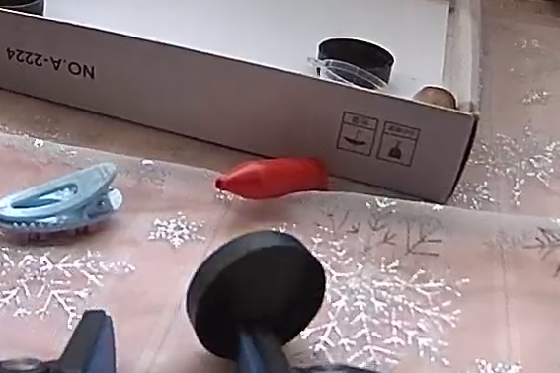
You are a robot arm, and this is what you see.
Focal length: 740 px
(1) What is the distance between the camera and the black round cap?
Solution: about 5.5 inches
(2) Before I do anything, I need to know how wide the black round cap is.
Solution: about 1.1 inches
